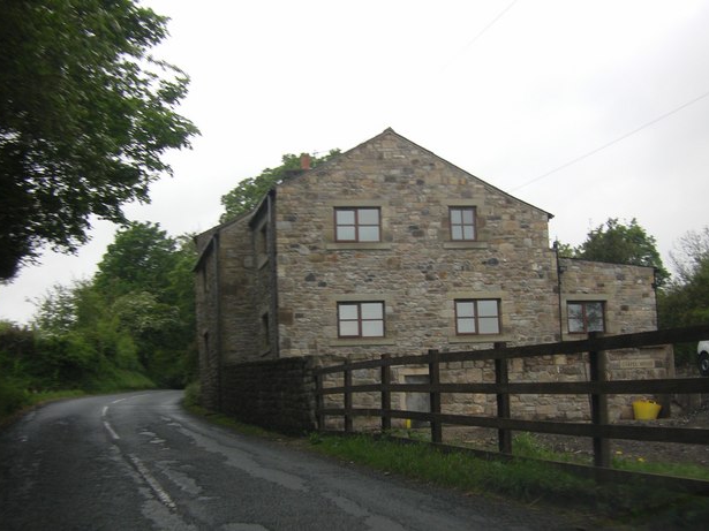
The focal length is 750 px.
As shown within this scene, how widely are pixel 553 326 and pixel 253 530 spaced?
17.1m

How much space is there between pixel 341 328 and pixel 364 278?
5.08ft

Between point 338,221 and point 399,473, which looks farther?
point 338,221

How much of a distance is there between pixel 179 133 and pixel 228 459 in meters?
7.69

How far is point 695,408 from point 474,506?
12936 mm

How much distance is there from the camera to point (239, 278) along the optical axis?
25347mm

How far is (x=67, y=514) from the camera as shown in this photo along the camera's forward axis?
6877 mm

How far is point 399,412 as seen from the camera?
10664 millimetres

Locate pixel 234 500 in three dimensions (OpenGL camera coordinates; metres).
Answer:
(-1.17, -2.29, -7.27)

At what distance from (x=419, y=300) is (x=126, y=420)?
329 inches

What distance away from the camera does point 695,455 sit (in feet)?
31.4

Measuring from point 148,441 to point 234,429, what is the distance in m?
3.91

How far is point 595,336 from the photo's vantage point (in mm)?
6834

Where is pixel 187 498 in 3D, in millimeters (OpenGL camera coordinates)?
(-1668, -2323, -7454)

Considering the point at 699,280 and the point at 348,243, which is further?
the point at 699,280

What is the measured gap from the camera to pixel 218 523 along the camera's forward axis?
626cm

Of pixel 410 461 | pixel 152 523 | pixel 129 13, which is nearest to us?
pixel 152 523

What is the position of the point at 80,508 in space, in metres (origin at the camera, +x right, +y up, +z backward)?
(-2.61, -2.32, -7.12)

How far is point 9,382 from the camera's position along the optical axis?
2431cm

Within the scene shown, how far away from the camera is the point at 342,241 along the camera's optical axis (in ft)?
68.7

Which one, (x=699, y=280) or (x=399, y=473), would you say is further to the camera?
(x=699, y=280)

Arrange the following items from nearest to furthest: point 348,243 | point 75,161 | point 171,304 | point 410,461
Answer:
point 410,461
point 75,161
point 348,243
point 171,304

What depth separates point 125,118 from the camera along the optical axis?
14152 mm
